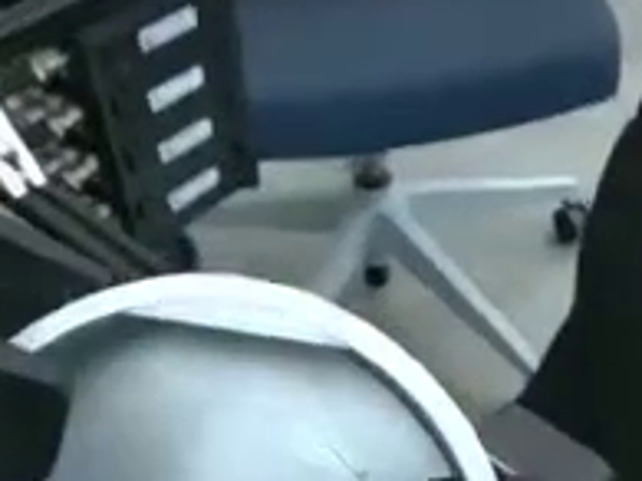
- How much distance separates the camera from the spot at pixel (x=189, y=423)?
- Approx. 0.11 m.
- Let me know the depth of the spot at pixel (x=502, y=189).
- Approx. 1.65 m.
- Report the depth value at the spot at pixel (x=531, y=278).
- Approx. 1.58 m.
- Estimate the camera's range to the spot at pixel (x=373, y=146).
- Approx. 1.18 m.
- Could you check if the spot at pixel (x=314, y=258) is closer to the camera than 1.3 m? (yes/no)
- No.
